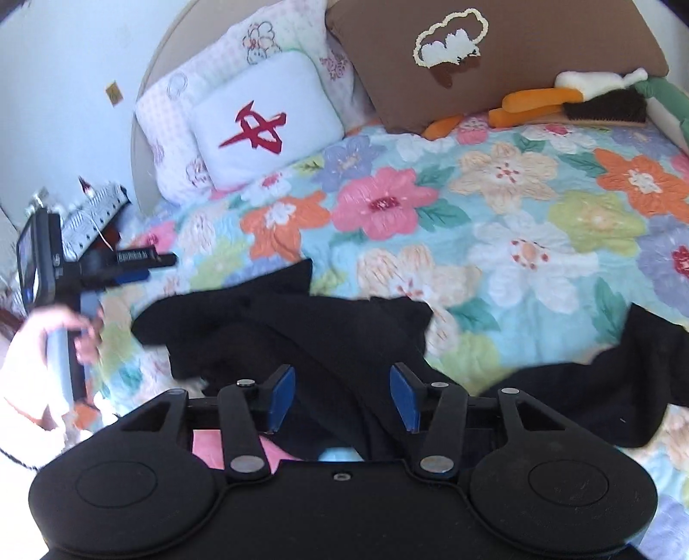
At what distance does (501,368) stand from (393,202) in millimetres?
291

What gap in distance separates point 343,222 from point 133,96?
0.989 m

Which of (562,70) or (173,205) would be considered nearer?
(562,70)

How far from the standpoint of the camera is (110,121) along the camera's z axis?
84.2 cm

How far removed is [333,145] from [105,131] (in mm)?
1007

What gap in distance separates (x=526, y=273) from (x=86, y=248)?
1410 mm

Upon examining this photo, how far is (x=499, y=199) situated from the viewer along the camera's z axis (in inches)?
14.24

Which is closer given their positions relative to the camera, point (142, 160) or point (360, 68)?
point (360, 68)

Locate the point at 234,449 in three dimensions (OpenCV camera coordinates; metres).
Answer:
(-0.023, 0.032, 0.061)

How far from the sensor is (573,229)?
0.291 m

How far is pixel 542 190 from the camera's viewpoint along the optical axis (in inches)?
13.54

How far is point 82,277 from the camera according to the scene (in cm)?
20.9

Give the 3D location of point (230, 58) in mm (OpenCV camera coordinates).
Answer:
(-252, -546, 546)

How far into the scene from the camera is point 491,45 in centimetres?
36.3

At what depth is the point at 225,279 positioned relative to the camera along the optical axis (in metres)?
0.483

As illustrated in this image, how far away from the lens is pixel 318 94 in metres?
0.545
